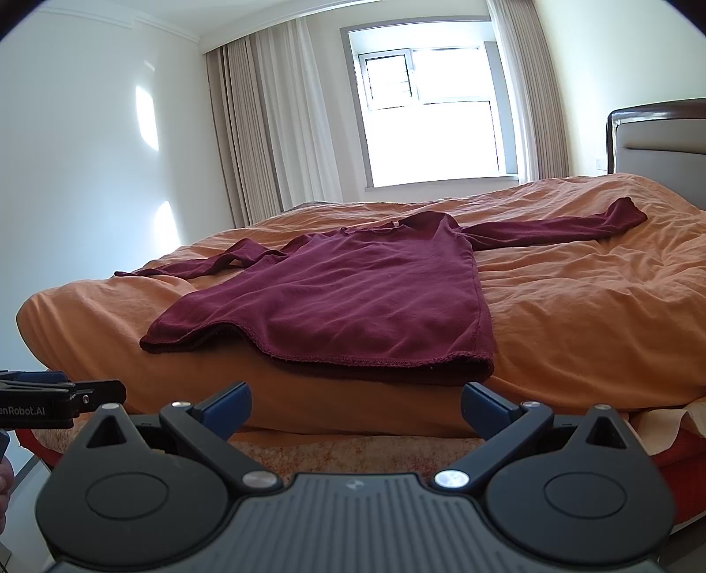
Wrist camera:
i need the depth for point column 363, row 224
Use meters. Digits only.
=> 0.772
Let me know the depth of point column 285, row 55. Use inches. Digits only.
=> 92.8
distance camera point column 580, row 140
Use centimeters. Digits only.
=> 198.9
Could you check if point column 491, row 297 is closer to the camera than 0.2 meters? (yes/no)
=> no
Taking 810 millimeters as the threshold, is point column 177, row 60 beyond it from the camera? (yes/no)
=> yes
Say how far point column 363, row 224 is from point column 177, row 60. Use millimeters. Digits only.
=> 2796
